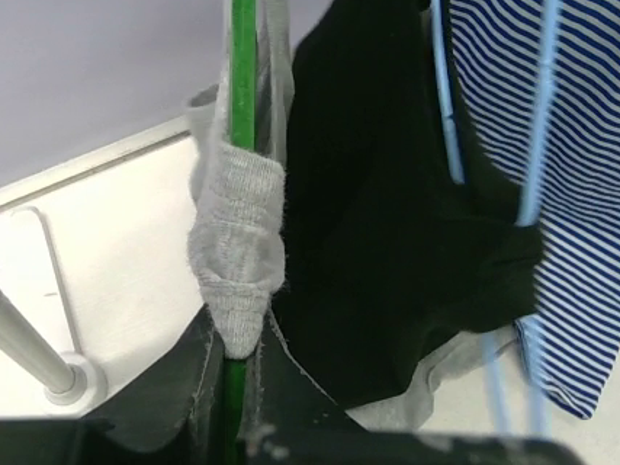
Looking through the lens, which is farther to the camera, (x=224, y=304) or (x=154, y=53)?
(x=154, y=53)

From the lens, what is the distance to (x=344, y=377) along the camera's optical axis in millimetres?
446

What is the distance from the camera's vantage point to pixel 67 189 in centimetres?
58.4

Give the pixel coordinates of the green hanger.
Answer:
(244, 42)

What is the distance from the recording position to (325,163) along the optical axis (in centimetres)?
28.5

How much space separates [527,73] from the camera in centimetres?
46.0

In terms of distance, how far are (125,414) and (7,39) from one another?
1.602 ft

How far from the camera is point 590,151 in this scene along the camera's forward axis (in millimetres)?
491

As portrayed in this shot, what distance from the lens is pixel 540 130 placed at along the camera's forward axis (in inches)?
19.05

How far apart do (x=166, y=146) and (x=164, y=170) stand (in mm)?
33

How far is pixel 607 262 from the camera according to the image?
57.5 cm

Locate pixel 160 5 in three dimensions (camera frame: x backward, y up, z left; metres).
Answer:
(-0.520, 0.209, 0.138)

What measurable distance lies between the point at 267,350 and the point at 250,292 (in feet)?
0.046

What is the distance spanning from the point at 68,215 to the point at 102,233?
0.139 ft

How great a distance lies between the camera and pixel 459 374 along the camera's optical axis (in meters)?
0.529

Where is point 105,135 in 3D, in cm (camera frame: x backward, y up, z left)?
(-62.2, 10.8, 22.8)

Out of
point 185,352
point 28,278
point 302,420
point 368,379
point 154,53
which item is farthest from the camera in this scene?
point 154,53

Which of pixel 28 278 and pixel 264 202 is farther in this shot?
pixel 28 278
